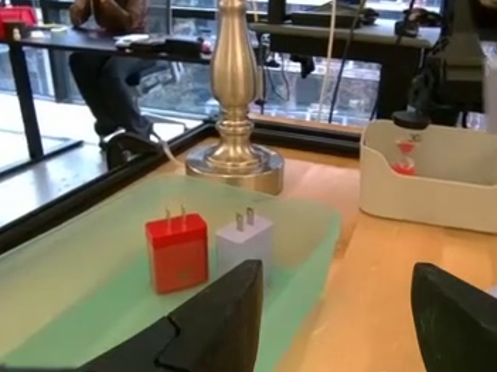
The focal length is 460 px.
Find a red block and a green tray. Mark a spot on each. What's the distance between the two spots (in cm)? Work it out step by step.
Red block: at (177, 234), depth ≈ 37.0 cm
Green tray: at (38, 310), depth ≈ 34.4 cm
Offset in the image plane ≈ 11.4 cm
Depth offset = 37.0 - 34.4 = 2.6 cm
Straight-line distance = √(offset in the image plane² + depth offset²) = √(11.4² + 2.6²) = 11.7 cm
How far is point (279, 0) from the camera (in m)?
1.161
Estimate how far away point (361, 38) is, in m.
1.097
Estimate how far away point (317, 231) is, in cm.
39.4
